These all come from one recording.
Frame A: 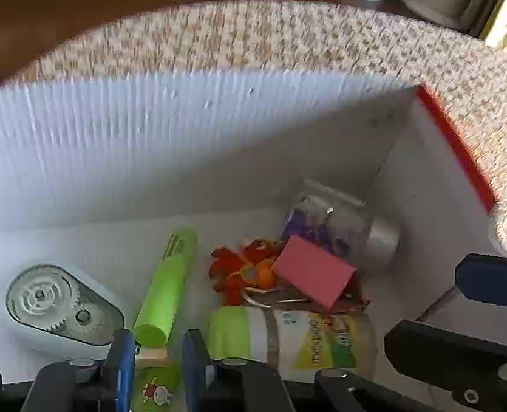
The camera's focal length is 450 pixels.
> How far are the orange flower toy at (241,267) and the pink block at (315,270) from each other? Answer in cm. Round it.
4
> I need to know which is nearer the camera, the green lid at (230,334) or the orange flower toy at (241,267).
green lid
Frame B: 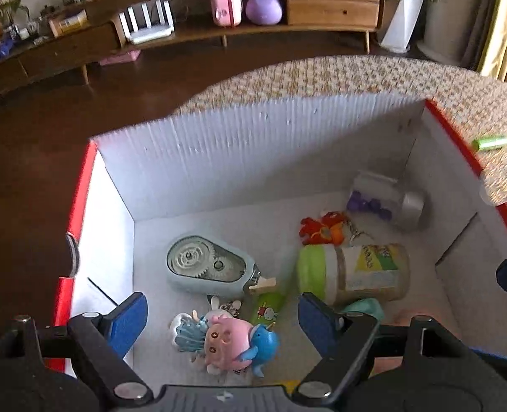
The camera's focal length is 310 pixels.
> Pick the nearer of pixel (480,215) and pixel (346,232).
pixel (480,215)
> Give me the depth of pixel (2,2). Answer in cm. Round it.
113
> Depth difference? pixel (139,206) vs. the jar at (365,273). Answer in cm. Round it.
7
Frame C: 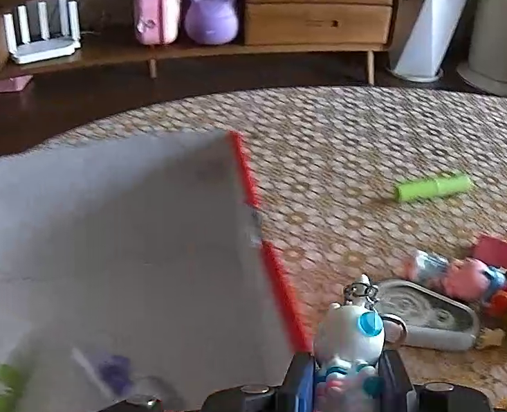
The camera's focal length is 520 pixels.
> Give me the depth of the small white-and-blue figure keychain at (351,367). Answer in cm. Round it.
13
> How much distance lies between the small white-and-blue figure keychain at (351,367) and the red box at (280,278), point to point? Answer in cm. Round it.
11
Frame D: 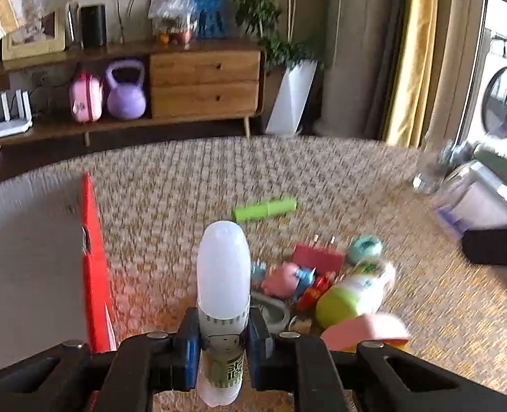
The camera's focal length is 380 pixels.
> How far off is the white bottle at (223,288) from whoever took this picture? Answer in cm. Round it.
12
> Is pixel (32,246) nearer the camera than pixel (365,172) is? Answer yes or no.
Yes.
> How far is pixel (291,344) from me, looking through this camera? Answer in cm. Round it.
10
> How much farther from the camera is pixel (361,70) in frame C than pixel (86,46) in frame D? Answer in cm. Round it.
31
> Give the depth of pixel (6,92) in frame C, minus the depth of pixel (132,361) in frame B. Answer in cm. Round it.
159
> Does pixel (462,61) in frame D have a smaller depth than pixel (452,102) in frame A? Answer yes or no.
No.
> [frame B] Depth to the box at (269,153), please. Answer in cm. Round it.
25
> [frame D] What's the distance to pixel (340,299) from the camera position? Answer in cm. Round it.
29
